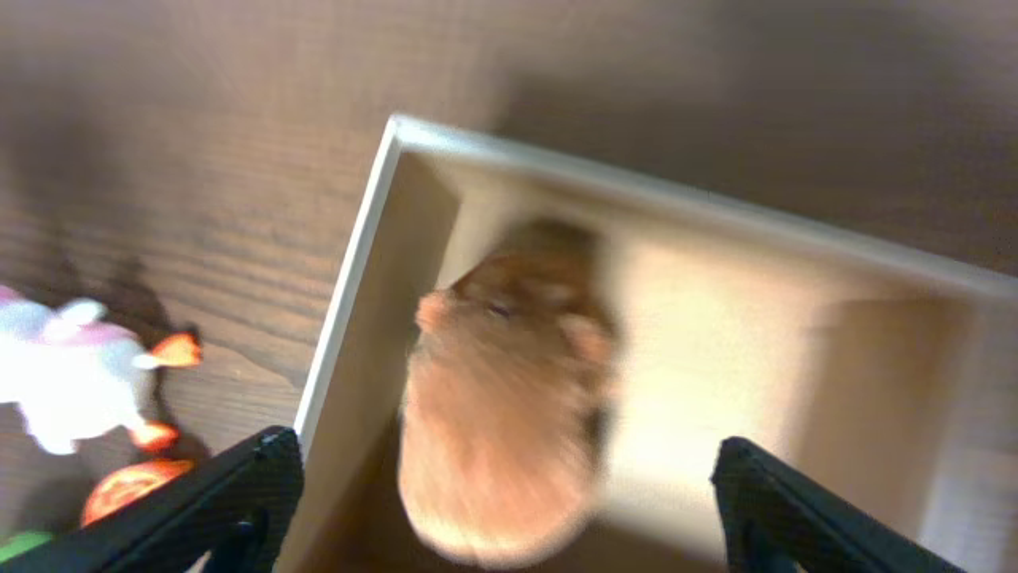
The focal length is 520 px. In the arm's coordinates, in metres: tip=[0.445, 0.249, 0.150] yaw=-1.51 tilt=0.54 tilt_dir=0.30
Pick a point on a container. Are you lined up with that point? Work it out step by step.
Container: pixel (821, 341)
Spot straight below the gripper: (535, 415)
Error right in the image ≈ 0.124 m
Error up in the image ≈ 0.023 m
Image right, in the arm's axes = (cos(yaw), sin(yaw)) = (cos(-1.51), sin(-1.51)) = (0.061, -0.998)
Image up, in the arm's axes = (-sin(yaw), cos(yaw)) = (0.998, 0.061)
Move = error right · image right + error up · image up = 0.124 · (0.061, -0.998) + 0.023 · (0.998, 0.061) = (0.031, -0.122) m
Goal = tip + move = (0.445, 0.249) + (0.031, -0.122) = (0.476, 0.127) m
Distance to move = √(0.031² + (-0.122)²) = 0.126 m
Lined up (within 0.02 m)? 0.126 ≥ 0.02, so no
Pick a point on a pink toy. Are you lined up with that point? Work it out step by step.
Pink toy: pixel (80, 365)
Spot straight below the gripper: (535, 415)
Error right in the image ≈ -0.216 m
Error up in the image ≈ 0.009 m
Image right, in the arm's axes = (cos(yaw), sin(yaw)) = (cos(-1.51), sin(-1.51)) = (0.061, -0.998)
Image up, in the arm's axes = (-sin(yaw), cos(yaw)) = (0.998, 0.061)
Move = error right · image right + error up · image up = -0.216 · (0.061, -0.998) + 0.009 · (0.998, 0.061) = (-0.004, 0.216) m
Goal = tip + move = (0.445, 0.249) + (-0.004, 0.216) = (0.441, 0.465) m
Distance to move = √((-0.004)² + 0.216²) = 0.216 m
Lined up (within 0.02 m)? 0.216 ≥ 0.02, so no
